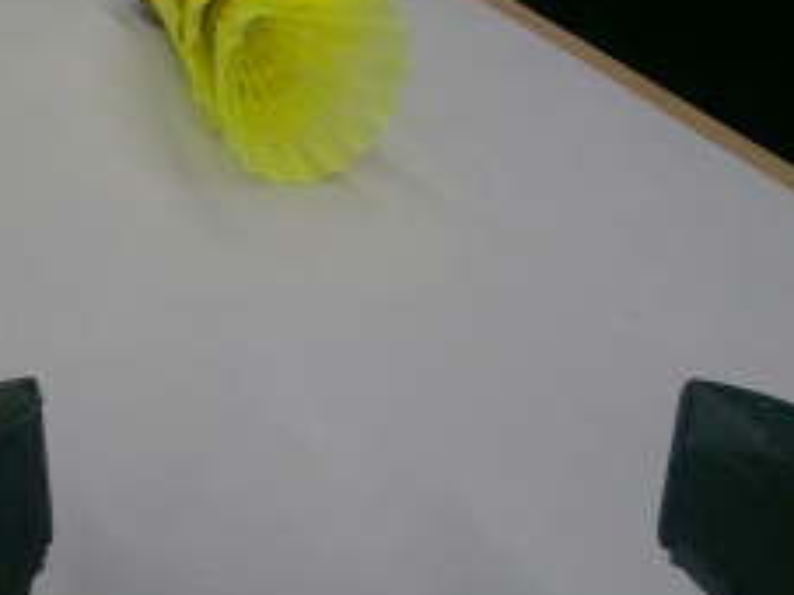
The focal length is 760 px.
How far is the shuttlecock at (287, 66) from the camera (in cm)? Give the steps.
Real size ≈ 7.1 cm
Endpoints: (183, 66), (403, 66)
Apparent size = 403 - 183 = 220 px
Distance from the camera = focal length · real size / apparent size = 760 · 7.1 / 220 = 24.5 cm
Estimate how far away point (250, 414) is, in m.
0.177
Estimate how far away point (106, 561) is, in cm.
14.3
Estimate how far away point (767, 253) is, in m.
0.304
